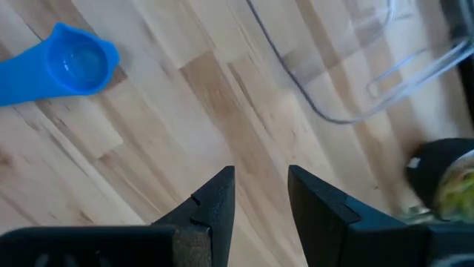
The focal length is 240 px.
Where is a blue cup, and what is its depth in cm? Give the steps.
Position in the image: (63, 66)
Edges: (53, 30), (62, 96)
Size in the image = √((62 − 53)² + (96 − 30)²) = 67 px
True size ≈ 5.3 cm
Depth = focal length × true size ÷ size in the image = 240 × 5.3 ÷ 67 = 19.0 cm
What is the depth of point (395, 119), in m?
0.290
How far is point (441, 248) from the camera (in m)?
0.036
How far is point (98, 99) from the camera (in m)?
0.235
